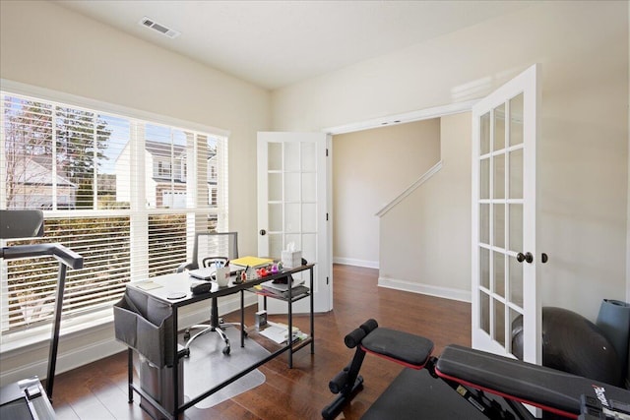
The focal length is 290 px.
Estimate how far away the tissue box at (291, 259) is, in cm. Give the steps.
Opposite edges: (281, 259), (302, 259)
Actual span: about 17.5 cm
Span in pixels = 302 - 281 = 21 px
Depth = focal length * actual span / span in pixels = 290 * 17.5 / 21 = 241.7 cm
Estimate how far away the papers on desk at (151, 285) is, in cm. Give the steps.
Opposite edges: (136, 285), (161, 285)
Actual span: about 16.2 cm
Span in pixels = 161 - 136 = 25 px
Depth = focal length * actual span / span in pixels = 290 * 16.2 / 25 = 187.9 cm
